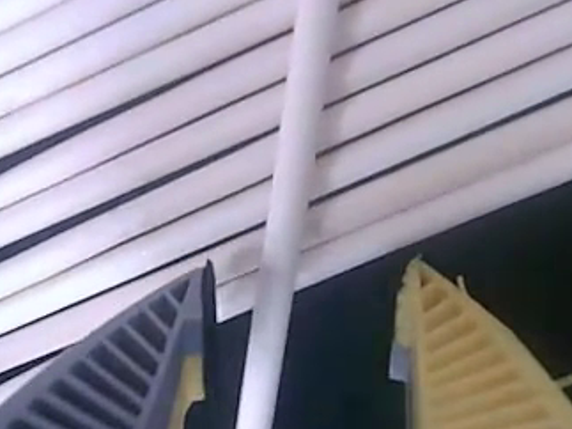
estimated depth of the spot at pixel (238, 101) - 5.4 inches
the spot at pixel (176, 367) ↔ the spot at pixel (413, 135) distance - 2.2 inches
depth to the spot at pixel (142, 163) - 5.6 inches
the spot at pixel (27, 304) → the spot at pixel (142, 163) length - 1.4 inches
